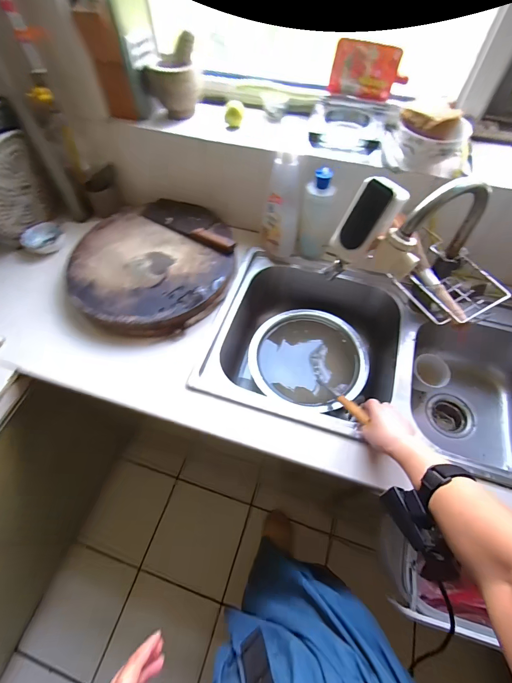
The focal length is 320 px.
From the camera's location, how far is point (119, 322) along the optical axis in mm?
656

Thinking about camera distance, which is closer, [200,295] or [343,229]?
[343,229]

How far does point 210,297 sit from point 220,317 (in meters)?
0.051

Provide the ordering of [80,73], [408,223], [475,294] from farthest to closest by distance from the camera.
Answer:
1. [80,73]
2. [475,294]
3. [408,223]

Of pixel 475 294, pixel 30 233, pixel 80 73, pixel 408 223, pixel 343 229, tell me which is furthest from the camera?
pixel 30 233

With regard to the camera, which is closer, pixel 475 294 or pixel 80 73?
pixel 475 294

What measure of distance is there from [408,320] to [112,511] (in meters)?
1.176

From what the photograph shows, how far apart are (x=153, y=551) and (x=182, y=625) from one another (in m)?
0.236

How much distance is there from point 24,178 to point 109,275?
330mm

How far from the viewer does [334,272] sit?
57.2 centimetres

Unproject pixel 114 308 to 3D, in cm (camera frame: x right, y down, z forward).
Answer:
(-29.6, -6.9, 66.2)

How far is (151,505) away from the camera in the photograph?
1.189 metres

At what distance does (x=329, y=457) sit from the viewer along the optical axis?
0.564 meters

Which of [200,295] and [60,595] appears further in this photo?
[60,595]

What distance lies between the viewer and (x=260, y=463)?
124.7cm

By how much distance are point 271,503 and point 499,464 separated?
29.95 inches

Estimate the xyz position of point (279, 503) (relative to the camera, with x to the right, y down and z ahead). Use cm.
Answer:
(8.7, 60.9, 118.9)

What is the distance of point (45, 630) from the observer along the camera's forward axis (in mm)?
991

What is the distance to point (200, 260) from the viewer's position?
29.37 inches

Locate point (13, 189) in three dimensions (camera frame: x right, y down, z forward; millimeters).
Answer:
(-567, -354, 740)

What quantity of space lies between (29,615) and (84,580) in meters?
0.166

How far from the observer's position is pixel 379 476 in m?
0.540

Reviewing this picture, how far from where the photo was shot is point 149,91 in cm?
73.1
